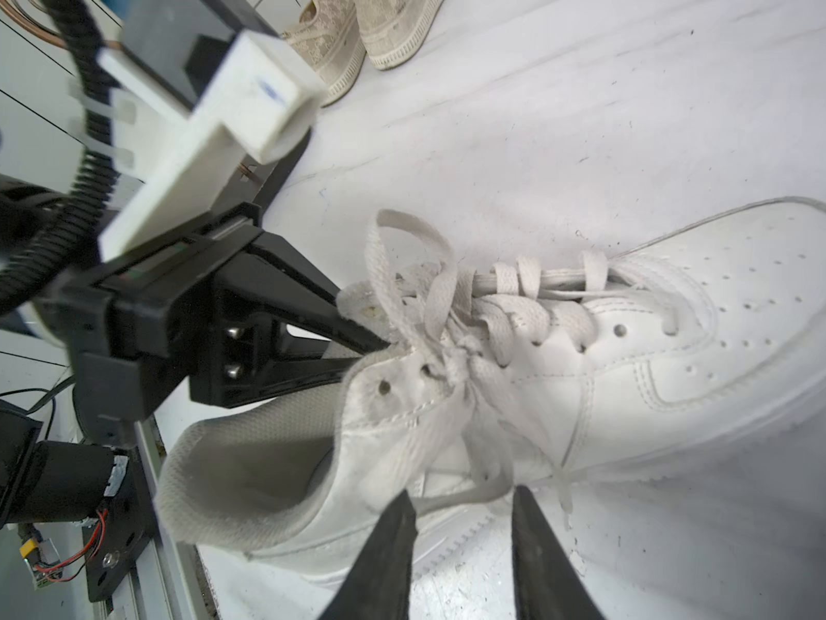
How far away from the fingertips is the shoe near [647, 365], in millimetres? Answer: About 75mm.
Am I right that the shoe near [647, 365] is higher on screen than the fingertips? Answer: Yes.
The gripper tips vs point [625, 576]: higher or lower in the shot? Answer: Higher.
